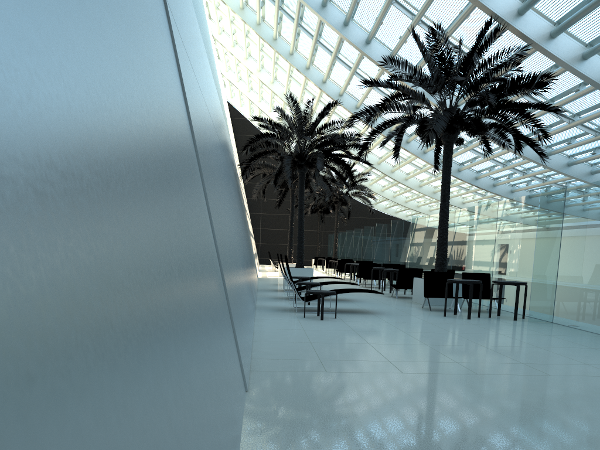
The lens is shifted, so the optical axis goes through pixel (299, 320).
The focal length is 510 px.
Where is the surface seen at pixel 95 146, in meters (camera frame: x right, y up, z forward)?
(-0.54, 0.45, 1.34)

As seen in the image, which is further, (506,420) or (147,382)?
(506,420)

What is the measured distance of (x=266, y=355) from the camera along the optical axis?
6085mm

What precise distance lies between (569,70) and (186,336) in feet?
46.1

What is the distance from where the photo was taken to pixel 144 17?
8.99 feet

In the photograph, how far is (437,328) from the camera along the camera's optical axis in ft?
29.2

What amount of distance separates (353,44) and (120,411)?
63.6 feet

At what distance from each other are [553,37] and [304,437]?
512 inches

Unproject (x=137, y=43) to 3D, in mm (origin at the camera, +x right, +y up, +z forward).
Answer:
(-745, 1267, 2341)

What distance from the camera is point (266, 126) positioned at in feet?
55.1

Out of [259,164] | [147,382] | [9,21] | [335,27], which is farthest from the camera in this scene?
[259,164]

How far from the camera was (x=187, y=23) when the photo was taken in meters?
6.45

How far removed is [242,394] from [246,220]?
63.2ft

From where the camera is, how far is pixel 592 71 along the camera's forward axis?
12406mm

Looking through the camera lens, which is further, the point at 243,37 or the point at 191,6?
the point at 243,37

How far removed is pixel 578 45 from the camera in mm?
12298

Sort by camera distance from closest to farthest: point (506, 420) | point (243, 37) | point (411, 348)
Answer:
1. point (506, 420)
2. point (411, 348)
3. point (243, 37)

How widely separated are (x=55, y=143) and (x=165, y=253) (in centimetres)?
97

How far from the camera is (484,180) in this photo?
24758mm

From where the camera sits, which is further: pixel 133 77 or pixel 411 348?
pixel 411 348

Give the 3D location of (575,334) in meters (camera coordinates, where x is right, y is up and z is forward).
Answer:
(4.69, -0.25, 8.69)

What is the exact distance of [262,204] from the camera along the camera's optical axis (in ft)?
139

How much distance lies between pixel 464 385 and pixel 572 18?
10.7 meters
